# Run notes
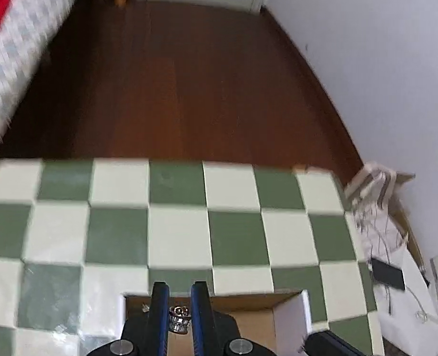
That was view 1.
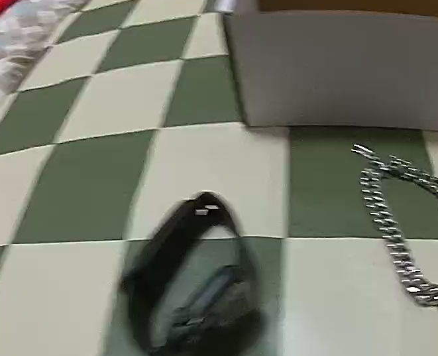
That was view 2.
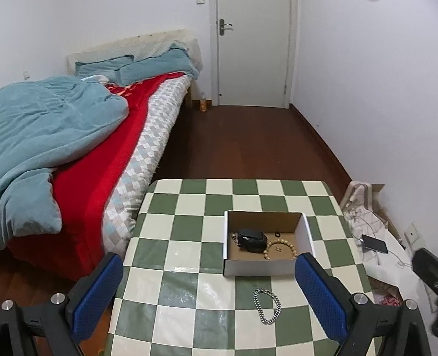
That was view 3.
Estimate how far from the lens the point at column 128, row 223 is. 19.8 inches
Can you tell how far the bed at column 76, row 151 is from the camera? 23.6 inches
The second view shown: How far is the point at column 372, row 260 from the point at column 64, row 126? 8.4 inches
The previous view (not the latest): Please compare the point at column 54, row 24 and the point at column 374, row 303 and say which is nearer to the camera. the point at column 374, row 303
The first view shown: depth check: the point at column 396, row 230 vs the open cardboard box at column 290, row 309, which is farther the point at column 396, row 230
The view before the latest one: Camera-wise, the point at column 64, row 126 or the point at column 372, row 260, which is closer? the point at column 372, row 260
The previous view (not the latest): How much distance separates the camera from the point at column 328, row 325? 5.6 inches
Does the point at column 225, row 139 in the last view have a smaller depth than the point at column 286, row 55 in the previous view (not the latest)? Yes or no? no
